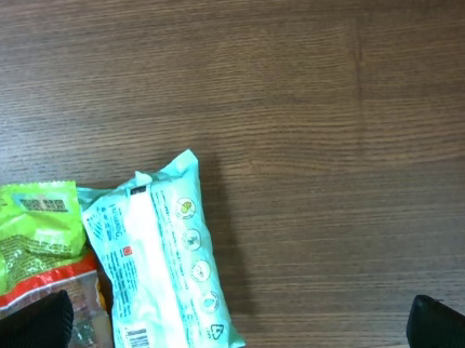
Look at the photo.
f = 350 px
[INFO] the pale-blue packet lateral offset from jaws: Left by 2 inches.
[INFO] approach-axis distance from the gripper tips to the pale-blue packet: 4 inches.
